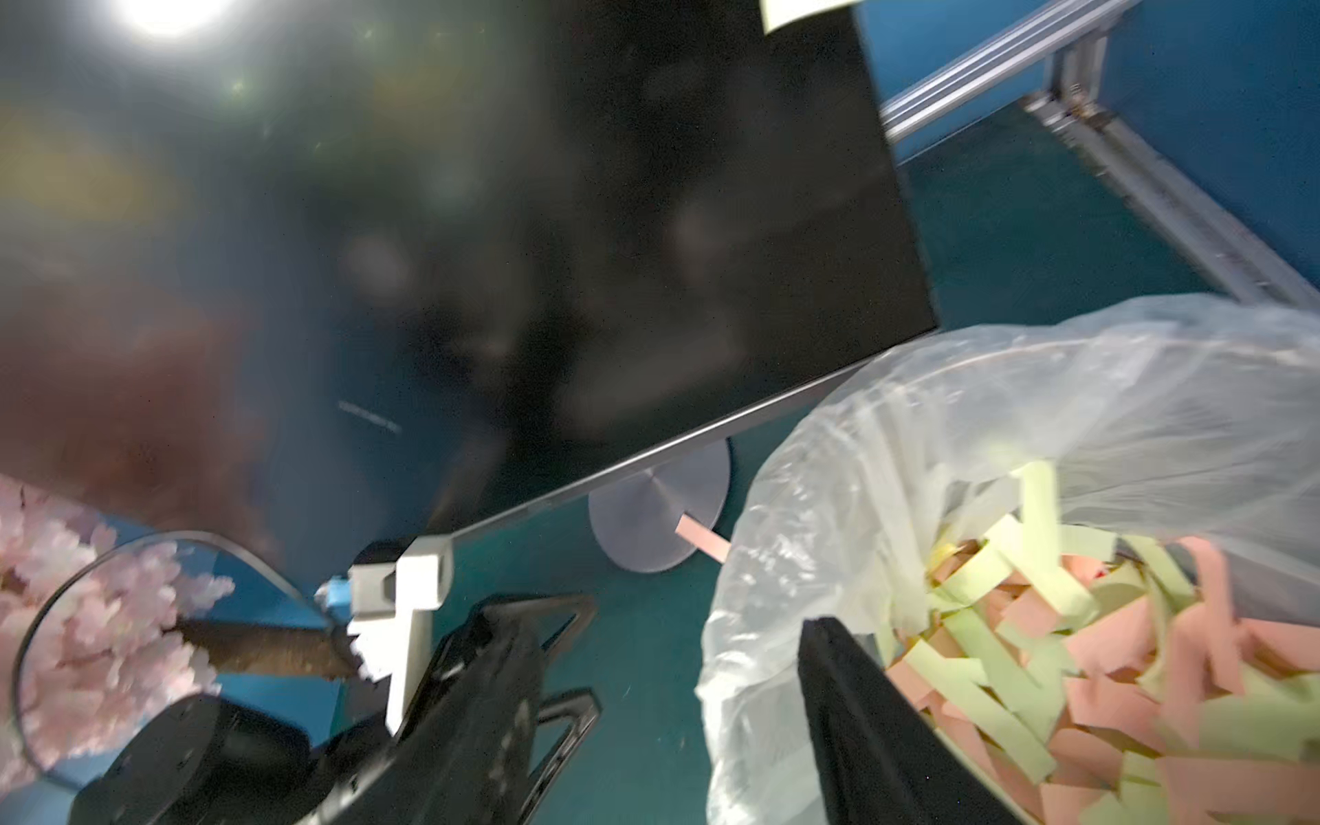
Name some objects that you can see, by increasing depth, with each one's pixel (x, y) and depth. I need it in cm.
- clear plastic bag: [1169, 416], 16.7 cm
- black monitor: [604, 240], 21.5 cm
- pink paper strip: [1185, 654], 22.9 cm
- pink paper strip: [1085, 749], 23.2 cm
- pink paper strip: [1101, 702], 23.4 cm
- pink paper strip: [1123, 638], 24.4 cm
- green paper strip: [1169, 575], 24.7 cm
- green paper strip: [1017, 740], 24.8 cm
- pink paper strip: [964, 733], 26.2 cm
- pink paper strip: [1086, 569], 26.7 cm
- green paper strip: [1081, 540], 26.8 cm
- pink paper strip: [1029, 612], 27.1 cm
- metal frame: [971, 84], 46.9 cm
- pink paper strip: [689, 529], 50.4 cm
- round metal disc: [634, 519], 54.9 cm

